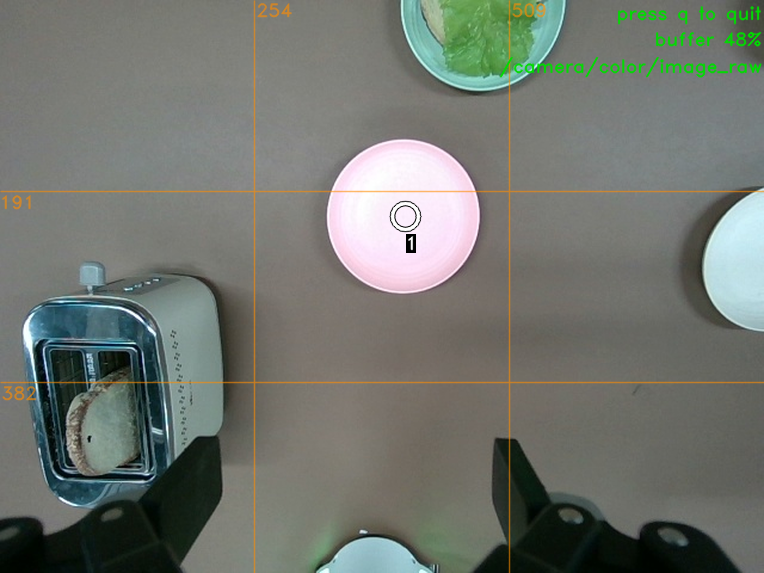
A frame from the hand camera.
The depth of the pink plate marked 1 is 625 millimeters.
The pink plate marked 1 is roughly 201 millimeters across.
